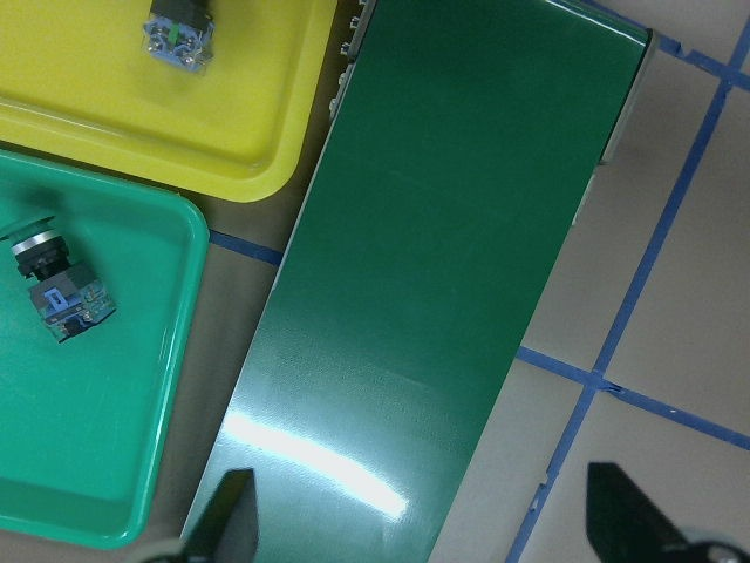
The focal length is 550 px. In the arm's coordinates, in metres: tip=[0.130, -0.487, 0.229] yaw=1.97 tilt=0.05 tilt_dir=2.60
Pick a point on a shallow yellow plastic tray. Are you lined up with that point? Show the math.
Shallow yellow plastic tray: at (84, 96)
Going straight down, the gripper lands at: (387, 355)
Offset right in the image ≈ -0.193 m
Offset up in the image ≈ 0.166 m
Image right, in the arm's axes = (cos(yaw), sin(yaw)) = (cos(1.97), sin(1.97)) = (-0.389, 0.921)
Image up, in the arm's axes = (-sin(yaw), cos(yaw)) = (-0.921, -0.389)
Move = offset right × image right + offset up × image up = -0.193 × (-0.389, 0.921) + 0.166 × (-0.921, -0.389) = (-0.078, -0.242) m
New position = tip + move = (0.130, -0.487) + (-0.078, -0.242) = (0.052, -0.729) m
Distance to move = √((-0.078)² + (-0.242)²) = 0.254 m
Lined up (within 0.02 m)? 0.254 ≥ 0.02, so no
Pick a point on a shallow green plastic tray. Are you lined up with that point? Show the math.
Shallow green plastic tray: at (87, 399)
Going straight down, the gripper lands at: (387, 355)
Offset right in the image ≈ -0.210 m
Offset up in the image ≈ -0.040 m
Image right, in the arm's axes = (cos(yaw), sin(yaw)) = (cos(1.97), sin(1.97)) = (-0.389, 0.921)
Image up, in the arm's axes = (-sin(yaw), cos(yaw)) = (-0.921, -0.389)
Move = offset right × image right + offset up × image up = -0.210 × (-0.389, 0.921) + (-0.040) × (-0.921, -0.389) = (0.119, -0.178) m
New position = tip + move = (0.130, -0.487) + (0.119, -0.178) = (0.249, -0.665) m
Distance to move = √(0.119² + (-0.178)²) = 0.214 m
Lined up (within 0.02 m)? 0.214 ≥ 0.02, so no
